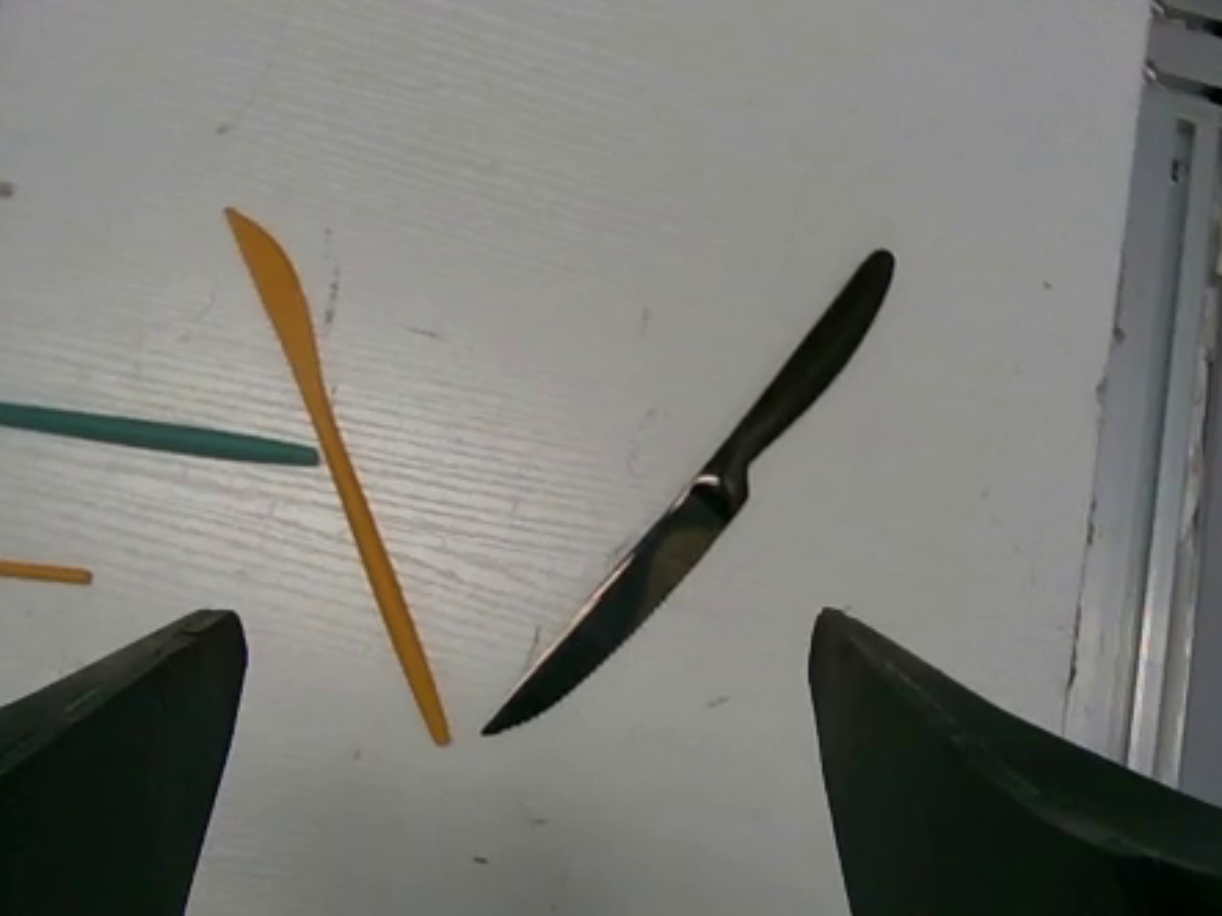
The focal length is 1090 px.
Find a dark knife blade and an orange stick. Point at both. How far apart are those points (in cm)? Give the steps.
Dark knife blade: pixel (688, 531), depth: about 36.4 cm
Orange stick: pixel (271, 269), depth: about 35.7 cm
Gap in the image plane: about 16.3 cm
Depth gap = 36.4 - 35.7 = 0.7 cm
Total distance = sqrt(gap in the image plane^2 + depth gap^2) = sqrt(16.3^2 + 0.7^2) = 16.3 cm
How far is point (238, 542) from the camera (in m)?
0.346
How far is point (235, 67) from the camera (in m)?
0.364
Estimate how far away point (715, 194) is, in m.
0.381
